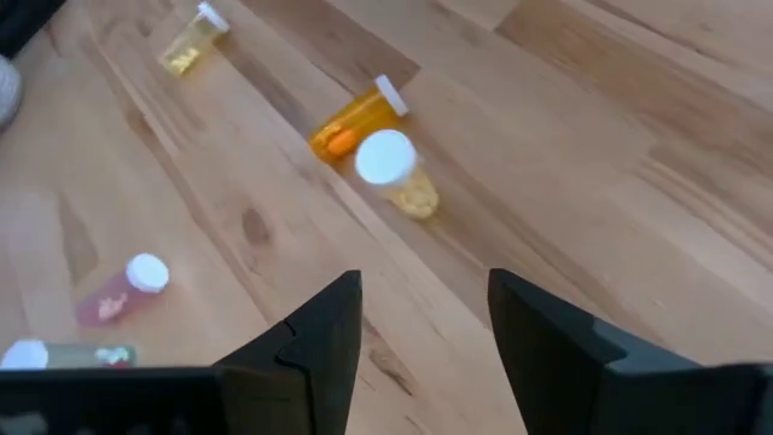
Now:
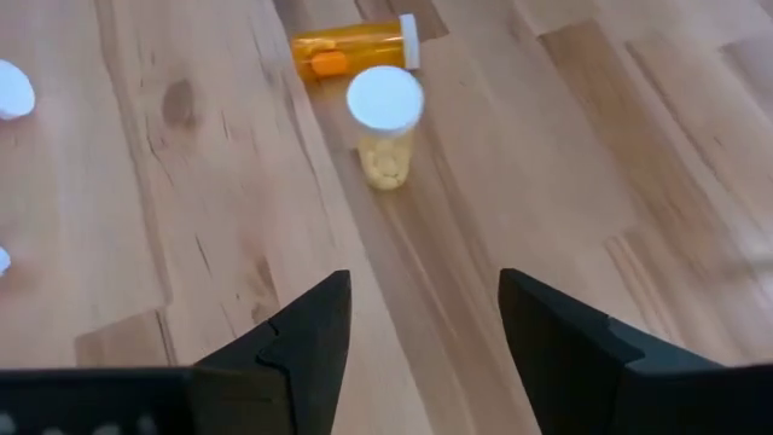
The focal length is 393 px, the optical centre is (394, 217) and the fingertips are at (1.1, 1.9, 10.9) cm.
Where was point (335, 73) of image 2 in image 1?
[349, 146]
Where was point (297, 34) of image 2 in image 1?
[310, 133]
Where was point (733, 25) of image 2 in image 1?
out of view
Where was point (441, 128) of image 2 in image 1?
[449, 147]
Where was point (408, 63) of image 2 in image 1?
[399, 112]
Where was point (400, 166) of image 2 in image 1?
[428, 193]
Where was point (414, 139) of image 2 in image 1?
[427, 170]
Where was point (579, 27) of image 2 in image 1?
[525, 2]
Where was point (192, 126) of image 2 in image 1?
[269, 238]
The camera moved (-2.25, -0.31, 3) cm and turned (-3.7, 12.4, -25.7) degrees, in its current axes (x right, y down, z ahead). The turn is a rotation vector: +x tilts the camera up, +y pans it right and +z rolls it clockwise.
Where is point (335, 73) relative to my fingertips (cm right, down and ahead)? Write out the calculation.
Match in image 1: (349, 146)
Lens distortion: small
Corrected for the turn = (349, 146) rotated by (3.7, -12.4, 25.7) degrees = (305, 84)
Shift in x = 305 − 335 = -30 px
Pixels from centre = 305 − 394 = -89 px
Depth = (focal length × move right − pixels from centre × move ahead) / shift = (393 × (-2.25) − (-89) × 3) / (-30) = (-884.25 − (-267)) / (-30) = -617.25 / (-30) = 20.6 cm
Right of the camera = (x − centre x) × depth / focal length = (335 − 394) × 20.6 / 393 = -3.1 cm
Down from the camera = (y − centre y) × depth / focal length = (73 − 217) × 20.6 / 393 = -7.5 cm
Offset = (right, down, depth) − fingertips = (-3.1, -7.5, 20.6) − (1.1, 1.9, 10.9) = (-4.2, -9.4, 9.7) cm
Would the fingertips close on that exact spot? no
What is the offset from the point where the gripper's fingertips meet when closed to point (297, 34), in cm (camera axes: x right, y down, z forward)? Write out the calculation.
Match in image 1: (310, 133)
Lens distortion: small
Corrected for the turn = (310, 133) rotated by (3.7, -12.4, 25.7) degrees = (272, 50)
Shift in x = 272 − 297 = -25 px
Pixels from centre = 272 − 394 = -122 px
Depth = (focal length × move right − pixels from centre × move ahead) / shift = (393 × (-2.25) − (-122) × 3) / (-25) = (-884.25 − (-366)) / (-25) = -518.25 / (-25) = 20.7 cm
Right of the camera = (x − centre x) × depth / focal length = (297 − 394) × 20.7 / 393 = -5.1 cm
Down from the camera = (y − centre y) × depth / focal length = (34 − 217) × 20.7 / 393 = -9.6 cm
Offset = (right, down, depth) − fingertips = (-5.1, -9.6, 20.7) − (1.1, 1.9, 10.9) = (-6.2, -11.5, 9.8) cm
Would the fingertips close on that exact spot? no
